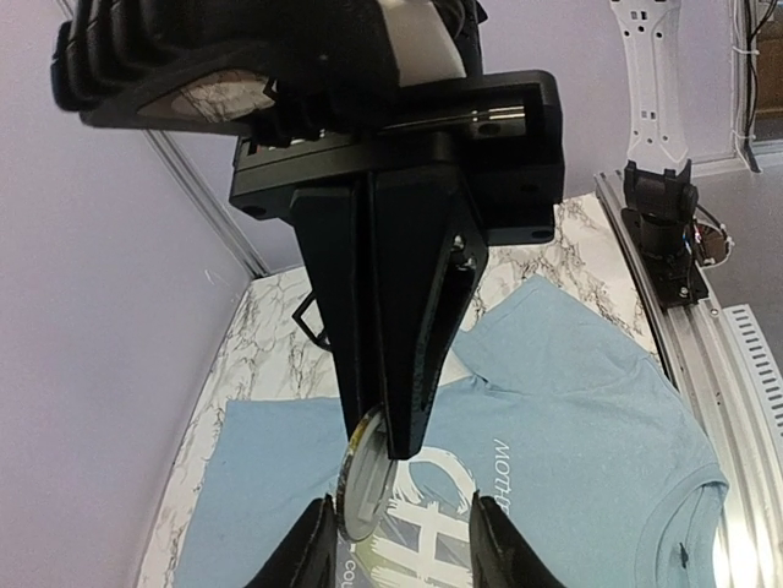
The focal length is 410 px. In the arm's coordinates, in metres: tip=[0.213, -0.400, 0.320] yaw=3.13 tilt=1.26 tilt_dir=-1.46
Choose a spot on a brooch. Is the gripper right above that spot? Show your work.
Brooch: pixel (363, 480)
Spot straight below the gripper: below the picture
Error right in the picture ≈ -0.011 m
Error up in the picture ≈ 0.012 m
Picture right, in the arm's axes = (cos(yaw), sin(yaw)) = (cos(3.13), sin(3.13)) = (-1.000, 0.012)
Picture up, in the arm's axes = (-sin(yaw), cos(yaw)) = (-0.012, -1.000)
Move = error right × picture right + error up × picture up = -0.011 × (-1.000, 0.012) + 0.012 × (-0.012, -1.000) = (0.011, -0.012) m
Goal = tip + move = (0.213, -0.400) + (0.011, -0.012) = (0.224, -0.412) m
Distance to move = √(0.011² + (-0.012)²) = 0.016 m
Lined up (within 0.02 m)? 0.016 < 0.02, so yes
